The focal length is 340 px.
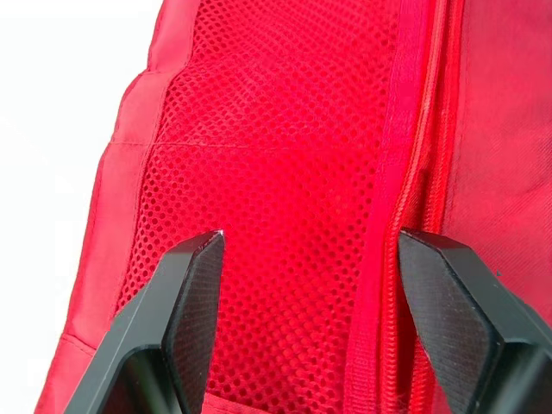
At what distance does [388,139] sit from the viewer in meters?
0.110

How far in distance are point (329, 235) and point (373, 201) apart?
1.8cm

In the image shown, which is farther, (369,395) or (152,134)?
(152,134)

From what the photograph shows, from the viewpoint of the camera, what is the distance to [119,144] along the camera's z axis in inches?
6.42

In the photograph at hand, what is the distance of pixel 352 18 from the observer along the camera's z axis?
0.133m

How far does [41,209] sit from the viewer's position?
19.1 cm

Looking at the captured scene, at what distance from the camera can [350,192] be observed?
0.114m

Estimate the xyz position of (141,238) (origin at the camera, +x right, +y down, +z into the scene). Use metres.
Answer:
(-0.057, 0.013, 0.142)

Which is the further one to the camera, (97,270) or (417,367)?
(97,270)

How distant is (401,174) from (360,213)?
0.017 metres

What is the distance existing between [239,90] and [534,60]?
106 millimetres

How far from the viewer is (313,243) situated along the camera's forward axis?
0.375 ft

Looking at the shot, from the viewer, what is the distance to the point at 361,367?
3.79 inches

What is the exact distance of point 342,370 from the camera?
99 millimetres

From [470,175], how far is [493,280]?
1.75 inches

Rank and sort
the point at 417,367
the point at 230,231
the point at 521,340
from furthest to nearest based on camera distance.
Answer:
the point at 230,231, the point at 417,367, the point at 521,340

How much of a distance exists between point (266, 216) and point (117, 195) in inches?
3.00

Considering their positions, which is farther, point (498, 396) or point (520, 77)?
point (520, 77)

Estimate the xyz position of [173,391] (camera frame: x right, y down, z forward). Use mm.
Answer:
(-19, 34, 63)

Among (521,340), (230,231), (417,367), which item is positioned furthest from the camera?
(230,231)

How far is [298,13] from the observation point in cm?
14.6

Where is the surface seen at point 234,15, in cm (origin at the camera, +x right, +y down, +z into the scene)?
(-2.0, -9.1, 16.1)
